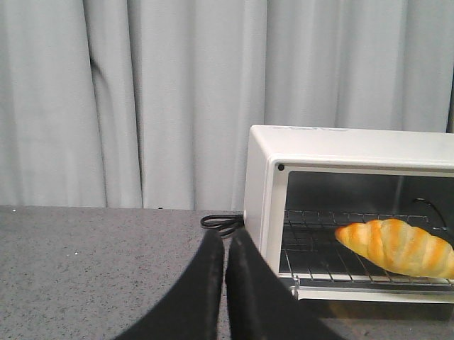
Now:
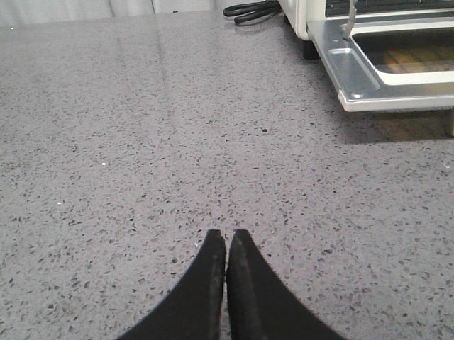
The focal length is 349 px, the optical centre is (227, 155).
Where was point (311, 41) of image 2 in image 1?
hidden
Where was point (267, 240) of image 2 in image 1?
out of view
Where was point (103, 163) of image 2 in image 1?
out of view
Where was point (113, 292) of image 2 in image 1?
out of view
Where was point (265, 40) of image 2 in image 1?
hidden
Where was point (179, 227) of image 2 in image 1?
out of view
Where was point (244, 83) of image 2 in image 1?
hidden
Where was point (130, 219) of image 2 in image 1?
out of view
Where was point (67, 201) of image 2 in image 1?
out of view
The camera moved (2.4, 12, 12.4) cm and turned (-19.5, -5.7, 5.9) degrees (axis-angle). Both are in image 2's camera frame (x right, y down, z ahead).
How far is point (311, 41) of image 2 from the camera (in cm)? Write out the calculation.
Same point in image 1: hidden, so can't triangulate
Estimated depth: about 35.7 cm
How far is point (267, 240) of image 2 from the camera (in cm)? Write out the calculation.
Same point in image 1: out of view, so can't triangulate
Estimated depth: about 17.7 cm
